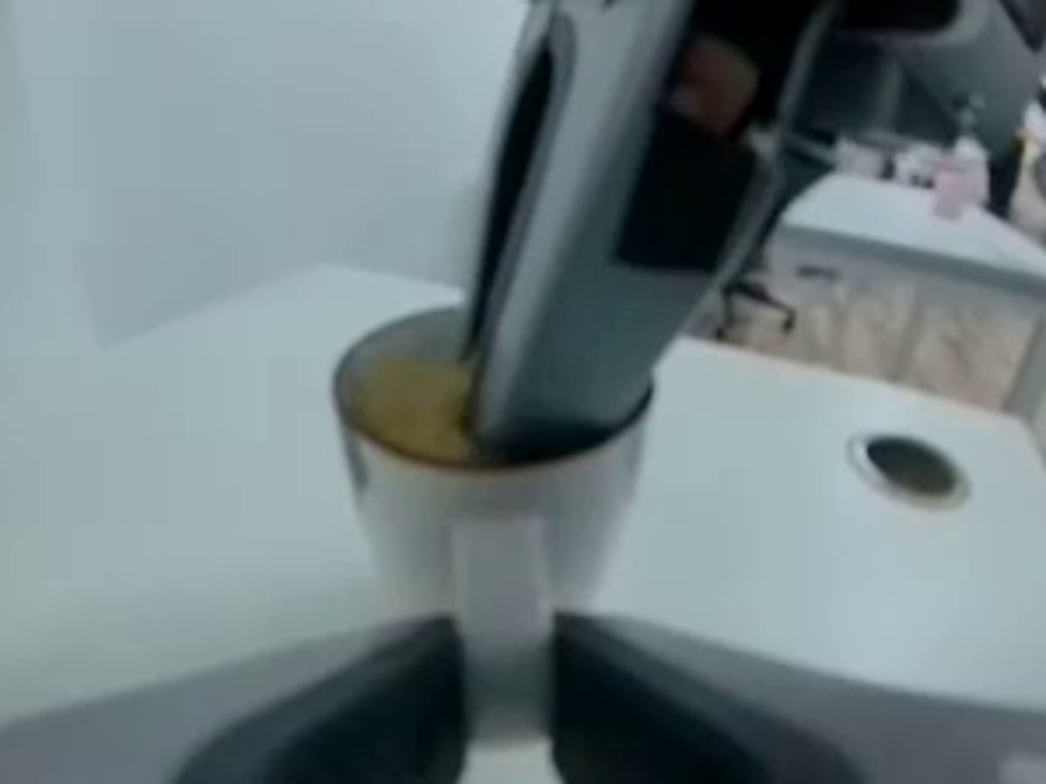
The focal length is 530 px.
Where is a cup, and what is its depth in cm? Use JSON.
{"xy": [435, 540], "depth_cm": 11.9}
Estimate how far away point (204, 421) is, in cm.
28.1
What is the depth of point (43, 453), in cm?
24.8
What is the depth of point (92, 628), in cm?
15.7
